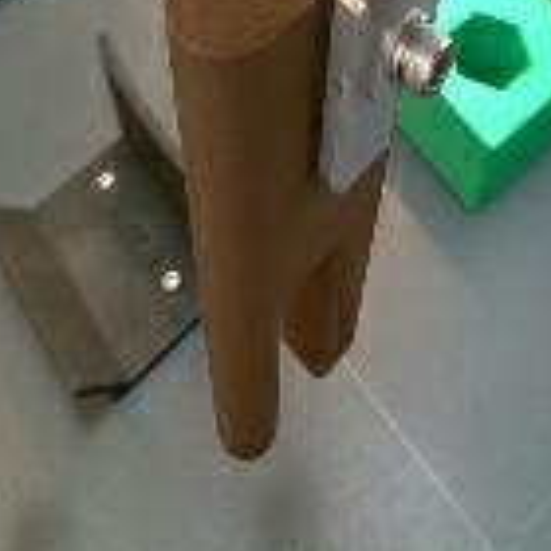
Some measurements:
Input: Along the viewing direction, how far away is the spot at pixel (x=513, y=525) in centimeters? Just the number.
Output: 32.0
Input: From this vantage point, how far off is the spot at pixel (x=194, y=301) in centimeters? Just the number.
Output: 36.7
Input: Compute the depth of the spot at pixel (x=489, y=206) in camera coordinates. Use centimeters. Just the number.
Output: 39.7
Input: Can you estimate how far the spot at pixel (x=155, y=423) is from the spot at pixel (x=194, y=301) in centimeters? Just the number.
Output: 5.8
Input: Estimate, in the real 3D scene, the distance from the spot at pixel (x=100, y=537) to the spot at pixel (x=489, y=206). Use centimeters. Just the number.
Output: 27.6
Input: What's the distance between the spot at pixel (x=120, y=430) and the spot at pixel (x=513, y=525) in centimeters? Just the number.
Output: 21.1
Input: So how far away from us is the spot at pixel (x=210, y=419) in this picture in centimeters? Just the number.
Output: 34.6
